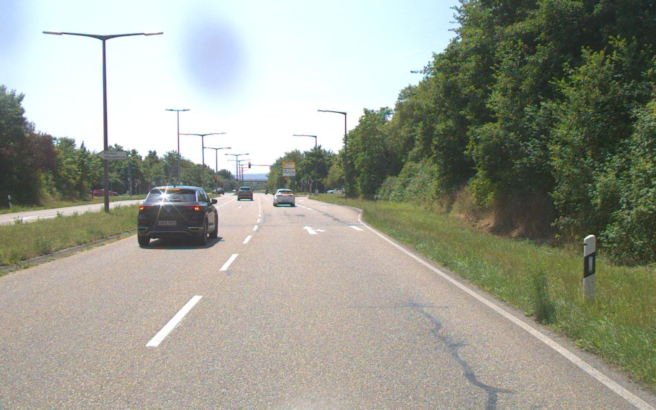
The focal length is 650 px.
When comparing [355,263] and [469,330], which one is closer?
[469,330]

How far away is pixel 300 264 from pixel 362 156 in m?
62.3

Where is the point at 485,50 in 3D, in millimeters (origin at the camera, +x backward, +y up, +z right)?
(-22715, 5171, 5535)

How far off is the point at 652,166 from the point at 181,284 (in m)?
10.4

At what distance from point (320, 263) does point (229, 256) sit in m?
2.36

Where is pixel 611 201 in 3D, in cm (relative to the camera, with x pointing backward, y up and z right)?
(-1576, 7, 687)

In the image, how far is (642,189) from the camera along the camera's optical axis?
1427 centimetres

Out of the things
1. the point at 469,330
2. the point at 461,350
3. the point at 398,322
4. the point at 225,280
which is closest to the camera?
the point at 461,350

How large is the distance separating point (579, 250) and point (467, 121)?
9.39 metres

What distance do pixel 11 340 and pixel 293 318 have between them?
300 cm

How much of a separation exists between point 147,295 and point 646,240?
9.98 m

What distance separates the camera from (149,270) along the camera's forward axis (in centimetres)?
1209

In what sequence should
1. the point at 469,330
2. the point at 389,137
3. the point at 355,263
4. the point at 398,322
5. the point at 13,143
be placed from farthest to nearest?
1. the point at 389,137
2. the point at 13,143
3. the point at 355,263
4. the point at 398,322
5. the point at 469,330

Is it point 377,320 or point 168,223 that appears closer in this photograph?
point 377,320

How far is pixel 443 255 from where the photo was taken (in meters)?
12.8

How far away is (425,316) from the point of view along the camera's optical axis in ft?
25.7

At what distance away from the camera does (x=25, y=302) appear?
8770mm

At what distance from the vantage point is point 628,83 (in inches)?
669

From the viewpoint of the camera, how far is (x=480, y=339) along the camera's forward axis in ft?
21.7

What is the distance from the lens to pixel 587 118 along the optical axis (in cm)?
1598

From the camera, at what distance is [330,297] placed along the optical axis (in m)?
9.17

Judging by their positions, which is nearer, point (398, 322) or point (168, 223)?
point (398, 322)

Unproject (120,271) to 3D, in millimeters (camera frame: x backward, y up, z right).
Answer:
(-12107, -1161, -3832)
